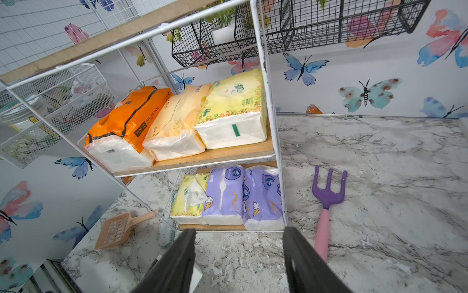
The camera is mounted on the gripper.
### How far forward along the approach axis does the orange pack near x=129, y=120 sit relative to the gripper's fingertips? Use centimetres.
17.6cm

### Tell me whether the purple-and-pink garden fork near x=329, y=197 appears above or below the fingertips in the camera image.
above

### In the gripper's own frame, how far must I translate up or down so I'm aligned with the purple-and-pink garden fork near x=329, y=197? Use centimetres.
19.4cm down

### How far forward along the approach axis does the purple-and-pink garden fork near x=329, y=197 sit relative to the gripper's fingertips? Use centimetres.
24.1cm

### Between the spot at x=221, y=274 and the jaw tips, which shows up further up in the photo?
the jaw tips

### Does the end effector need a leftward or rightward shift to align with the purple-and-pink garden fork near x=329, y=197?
right

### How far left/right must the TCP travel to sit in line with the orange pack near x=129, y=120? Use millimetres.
165mm left

